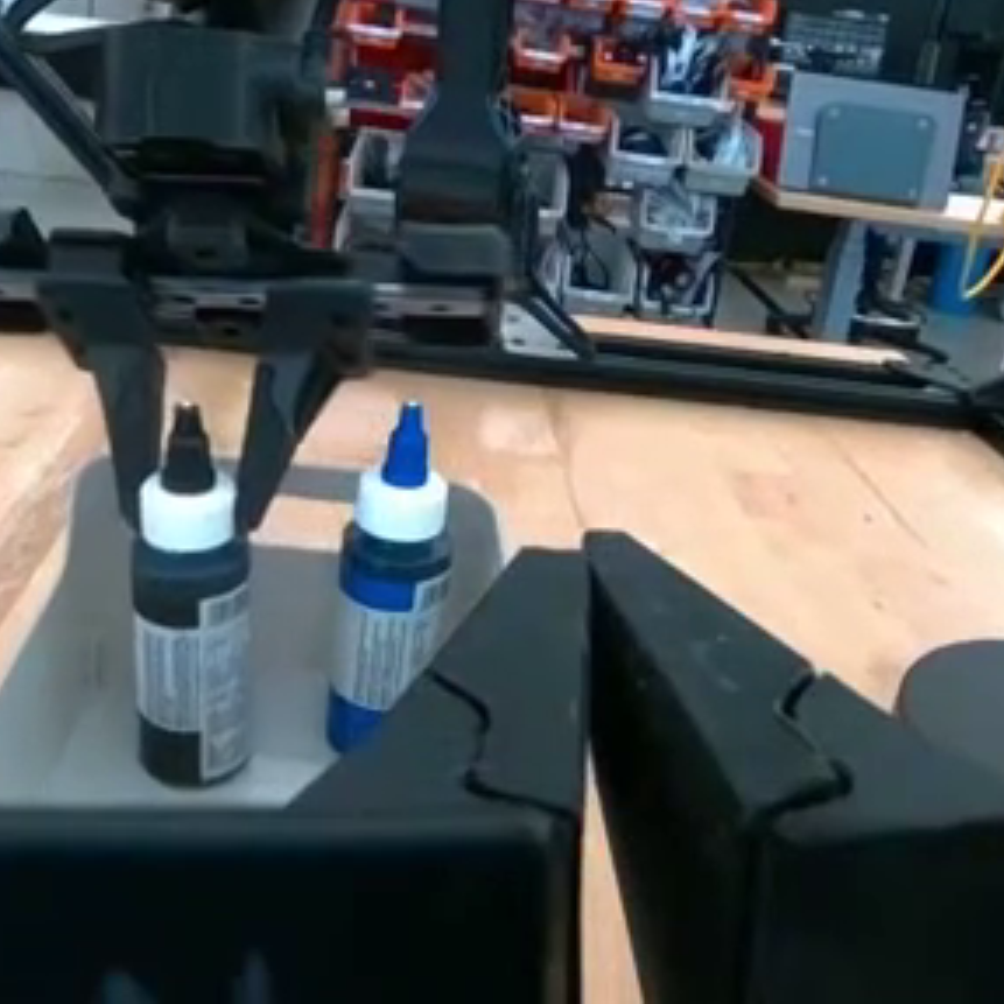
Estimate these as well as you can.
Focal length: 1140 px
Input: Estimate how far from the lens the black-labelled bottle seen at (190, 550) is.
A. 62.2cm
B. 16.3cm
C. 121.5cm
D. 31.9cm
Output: D
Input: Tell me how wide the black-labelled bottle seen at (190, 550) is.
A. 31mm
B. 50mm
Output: A
